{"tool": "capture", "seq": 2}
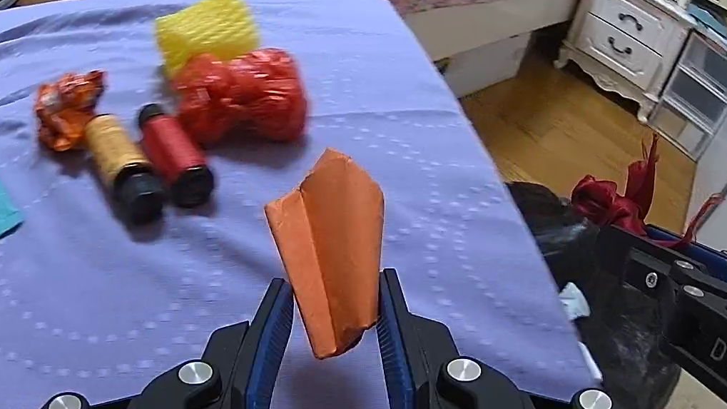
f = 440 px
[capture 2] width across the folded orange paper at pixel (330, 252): 29 mm
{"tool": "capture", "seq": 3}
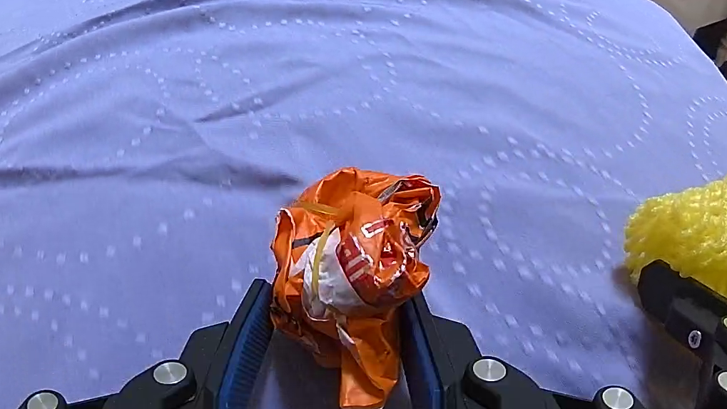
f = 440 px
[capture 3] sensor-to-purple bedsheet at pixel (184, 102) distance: 196 mm
